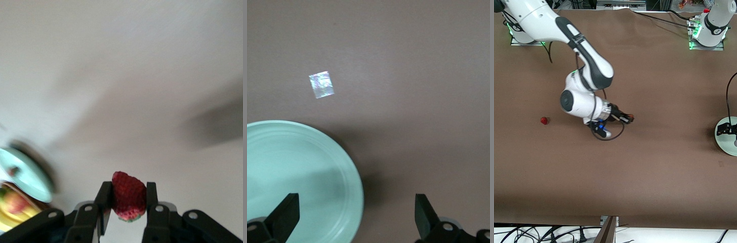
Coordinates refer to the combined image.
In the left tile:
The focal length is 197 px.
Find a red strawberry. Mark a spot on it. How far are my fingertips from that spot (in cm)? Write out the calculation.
Where the fingertips would meet: at (130, 193), depth ~ 16.4 cm
Red strawberry: at (129, 196), depth ~ 14.1 cm
Ahead = object depth - fingertip depth = 14.1 - 16.4 = -2.3 cm
Right of the fingertips ~ 0.1 cm
Down from the fingertips ~ -0.6 cm
Straight-line distance = sqrt(ahead**2 + right**2 + down**2) = sqrt((-2.3)**2 + 0.1**2 + (-0.6)**2) = 2.4 cm
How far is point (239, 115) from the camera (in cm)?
18.9
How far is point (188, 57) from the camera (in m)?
0.183
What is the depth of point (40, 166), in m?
0.503
